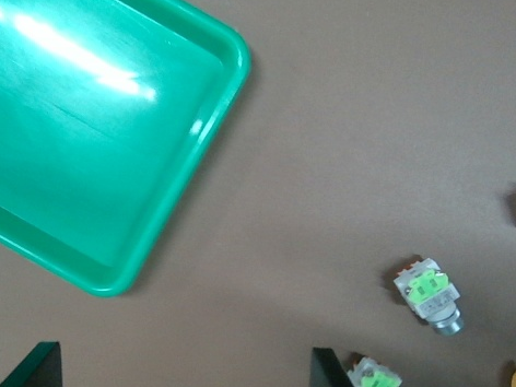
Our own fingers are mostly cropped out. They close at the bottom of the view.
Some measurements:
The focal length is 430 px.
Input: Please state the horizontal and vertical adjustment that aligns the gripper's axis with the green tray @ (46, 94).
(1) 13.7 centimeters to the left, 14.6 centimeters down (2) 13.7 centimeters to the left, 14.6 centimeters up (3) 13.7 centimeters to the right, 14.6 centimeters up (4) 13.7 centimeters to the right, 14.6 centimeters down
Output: (2) 13.7 centimeters to the left, 14.6 centimeters up
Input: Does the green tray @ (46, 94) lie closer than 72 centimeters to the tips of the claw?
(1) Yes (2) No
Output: (1) Yes
